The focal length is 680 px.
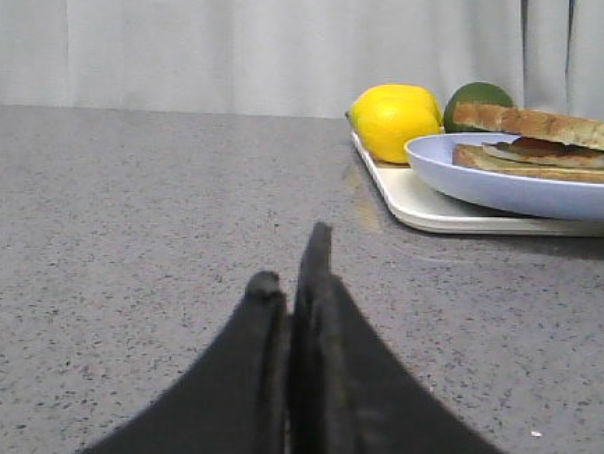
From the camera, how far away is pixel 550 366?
32.1cm

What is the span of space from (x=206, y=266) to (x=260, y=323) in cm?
30.9

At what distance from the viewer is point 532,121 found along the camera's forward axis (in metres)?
0.47

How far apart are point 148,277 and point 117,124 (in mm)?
372

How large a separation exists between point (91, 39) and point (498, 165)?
0.47 m

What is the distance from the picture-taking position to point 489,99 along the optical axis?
0.64 meters

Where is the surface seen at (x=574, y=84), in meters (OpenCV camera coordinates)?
(0.320, -0.168, 0.795)

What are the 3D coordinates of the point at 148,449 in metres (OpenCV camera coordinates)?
(-0.015, 0.021, 0.068)

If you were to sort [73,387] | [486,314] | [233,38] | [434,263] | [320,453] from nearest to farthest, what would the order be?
[320,453] → [73,387] → [486,314] → [434,263] → [233,38]

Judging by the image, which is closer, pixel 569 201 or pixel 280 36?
pixel 569 201

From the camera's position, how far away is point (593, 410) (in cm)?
29.3

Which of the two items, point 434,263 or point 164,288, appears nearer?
point 164,288

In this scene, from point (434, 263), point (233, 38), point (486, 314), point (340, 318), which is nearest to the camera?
point (340, 318)

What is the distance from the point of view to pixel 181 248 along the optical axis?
429mm

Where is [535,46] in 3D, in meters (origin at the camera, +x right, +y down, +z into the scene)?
(0.268, -0.207, 0.772)

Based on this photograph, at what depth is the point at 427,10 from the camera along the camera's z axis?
0.76 meters

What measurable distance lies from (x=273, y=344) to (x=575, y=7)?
788 millimetres

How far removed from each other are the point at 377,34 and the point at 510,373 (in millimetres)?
531

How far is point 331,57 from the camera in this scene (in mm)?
767

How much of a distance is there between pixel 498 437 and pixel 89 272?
0.24m

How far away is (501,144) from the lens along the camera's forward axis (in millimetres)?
539

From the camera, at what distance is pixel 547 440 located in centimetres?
27.3

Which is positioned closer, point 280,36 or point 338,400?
point 338,400
